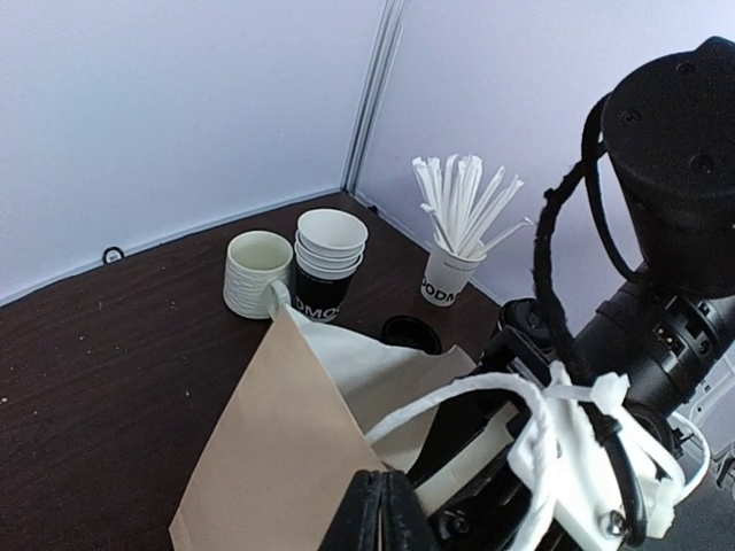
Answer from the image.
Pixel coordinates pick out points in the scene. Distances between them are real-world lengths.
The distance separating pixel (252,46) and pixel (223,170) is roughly 226 mm.
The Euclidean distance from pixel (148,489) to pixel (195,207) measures 490 mm.
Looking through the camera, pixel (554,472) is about 73 mm away.
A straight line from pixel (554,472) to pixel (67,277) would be 657 mm long.
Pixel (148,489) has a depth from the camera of 307 mm.
